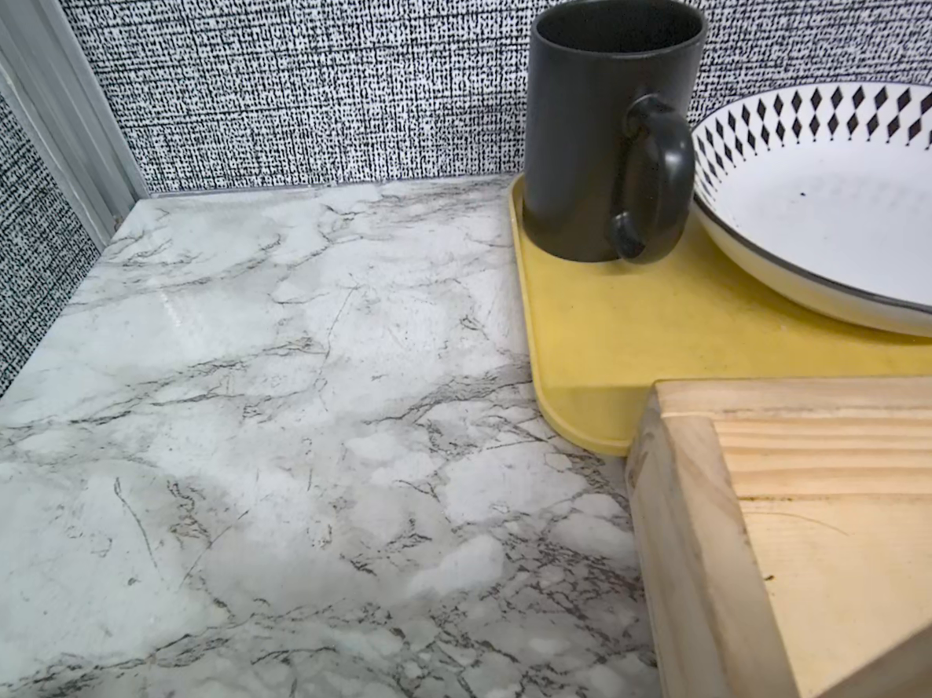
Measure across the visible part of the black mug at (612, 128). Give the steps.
True size: about 7.9 cm
Edges: (526, 123), (690, 133)
Apparent size = sqrt((690 - 526)^2 + (133 - 123)^2) = 164 px
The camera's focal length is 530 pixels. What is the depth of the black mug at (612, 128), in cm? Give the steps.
Distance = focal length * true size / apparent size = 530 * 7.9 / 164 = 25.5 cm
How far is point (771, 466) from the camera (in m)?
0.181
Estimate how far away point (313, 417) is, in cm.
24.3
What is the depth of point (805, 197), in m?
0.297
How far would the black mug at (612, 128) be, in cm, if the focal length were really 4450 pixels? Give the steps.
Distance = focal length * true size / apparent size = 4450 * 7.9 / 164 = 214.4 cm
